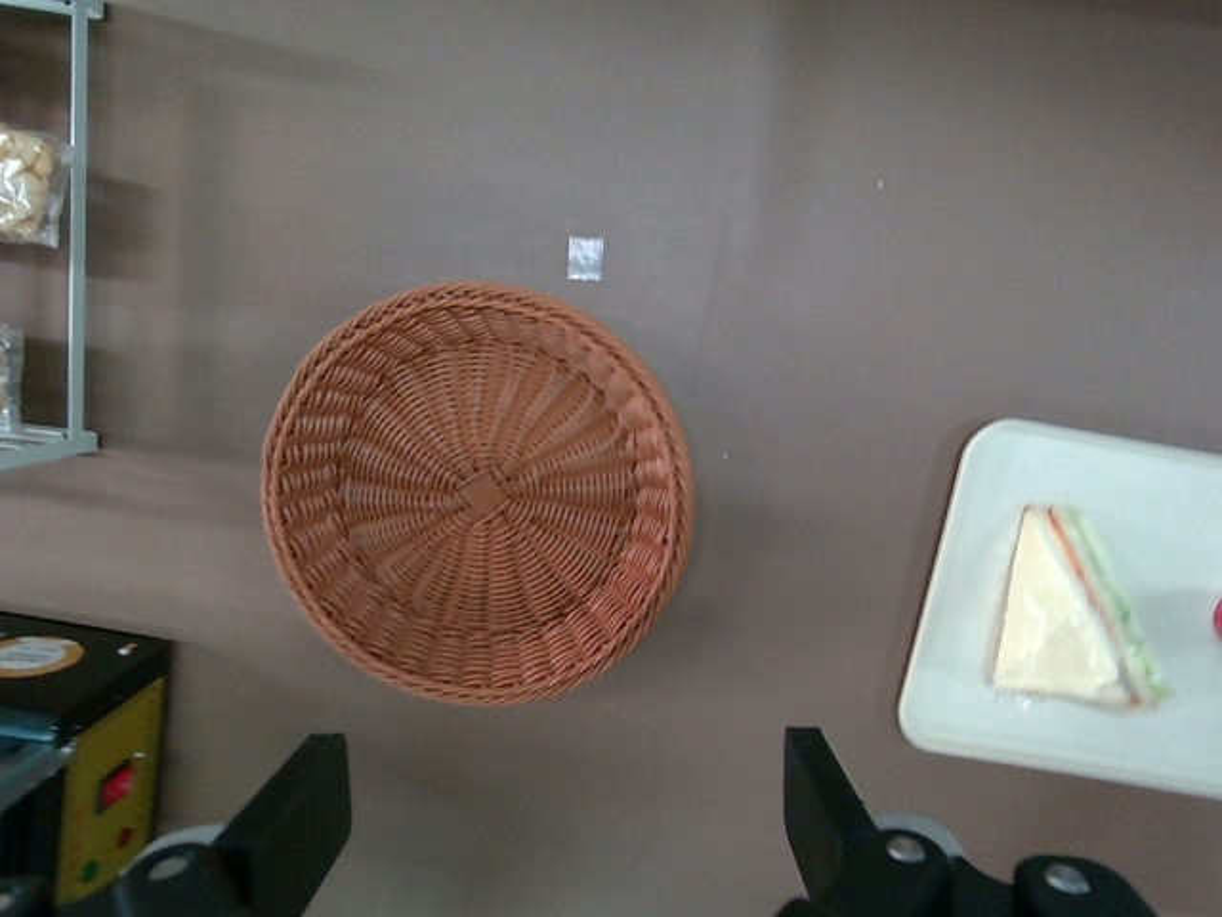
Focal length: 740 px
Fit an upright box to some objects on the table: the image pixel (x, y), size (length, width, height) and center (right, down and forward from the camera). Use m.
1. brown wicker basket: [474, 493]; [0.286, 0.280, 0.060]; [-0.091, 0.026, 0.531] m

